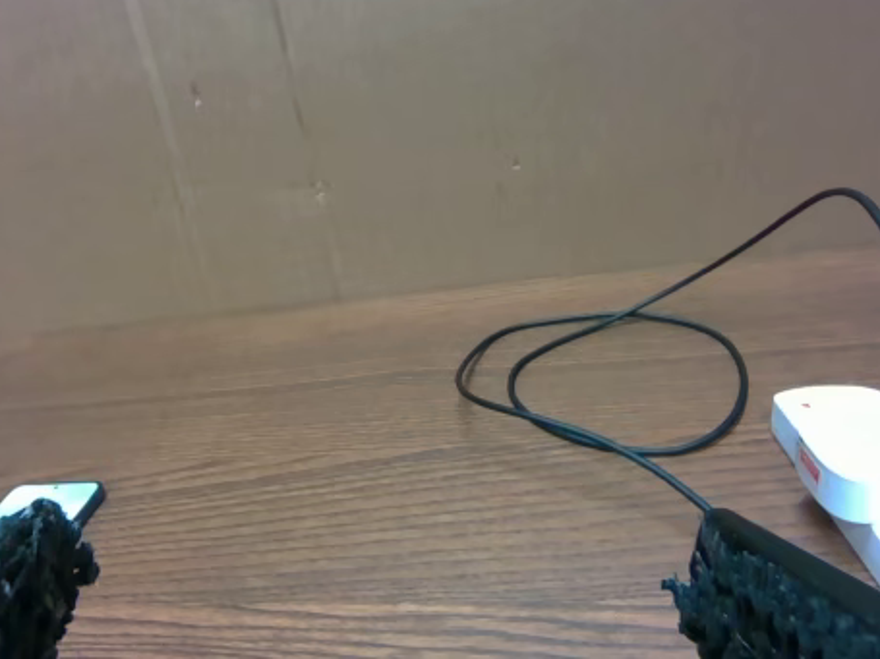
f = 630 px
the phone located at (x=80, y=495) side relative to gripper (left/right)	left
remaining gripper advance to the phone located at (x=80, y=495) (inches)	10
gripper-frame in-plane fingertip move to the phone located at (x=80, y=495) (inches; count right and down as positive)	-8, 8
